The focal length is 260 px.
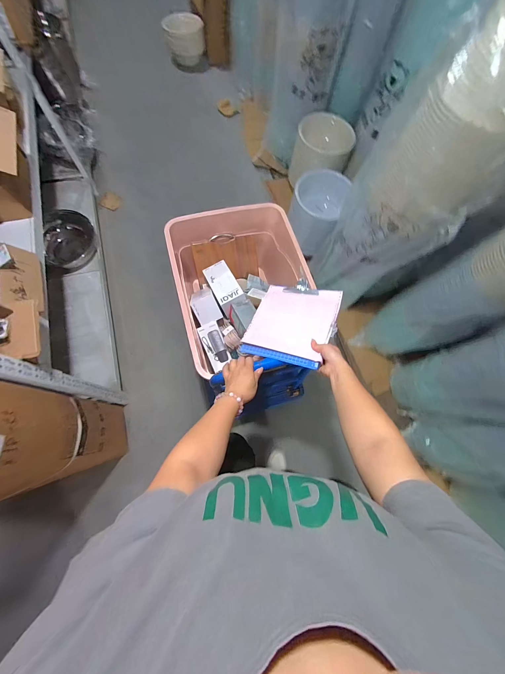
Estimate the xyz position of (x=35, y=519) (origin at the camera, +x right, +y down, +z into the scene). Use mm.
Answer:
(-1071, 897, 1264)

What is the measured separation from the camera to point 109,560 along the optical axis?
201 millimetres

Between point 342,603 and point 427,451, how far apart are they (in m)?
1.454

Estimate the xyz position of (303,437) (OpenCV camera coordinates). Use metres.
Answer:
(0.253, 0.502, 1.281)

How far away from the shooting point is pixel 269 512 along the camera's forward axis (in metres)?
0.265

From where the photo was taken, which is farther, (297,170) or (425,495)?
(297,170)

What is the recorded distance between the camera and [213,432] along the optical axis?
44.8cm

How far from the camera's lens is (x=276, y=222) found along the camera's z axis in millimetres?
1144

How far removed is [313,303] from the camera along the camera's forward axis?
81.0 centimetres

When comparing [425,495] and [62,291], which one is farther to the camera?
[62,291]

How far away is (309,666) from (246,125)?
2780 mm

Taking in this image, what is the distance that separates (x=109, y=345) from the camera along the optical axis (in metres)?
1.336

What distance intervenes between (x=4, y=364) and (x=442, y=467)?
1.753 meters

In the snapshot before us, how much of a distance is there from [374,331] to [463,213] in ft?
2.509

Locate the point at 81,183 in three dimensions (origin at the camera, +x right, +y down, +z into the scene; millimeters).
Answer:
(-1046, -938, 1572)

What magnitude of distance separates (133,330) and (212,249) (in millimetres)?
677

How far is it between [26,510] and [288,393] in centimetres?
138.6

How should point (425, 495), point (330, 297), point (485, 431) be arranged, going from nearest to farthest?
point (425, 495)
point (330, 297)
point (485, 431)

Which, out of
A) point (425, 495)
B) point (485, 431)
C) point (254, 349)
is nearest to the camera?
point (425, 495)

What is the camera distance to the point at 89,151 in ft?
5.409

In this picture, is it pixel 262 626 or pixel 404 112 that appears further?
pixel 404 112

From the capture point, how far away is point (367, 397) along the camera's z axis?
0.475m

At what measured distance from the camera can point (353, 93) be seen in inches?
59.92
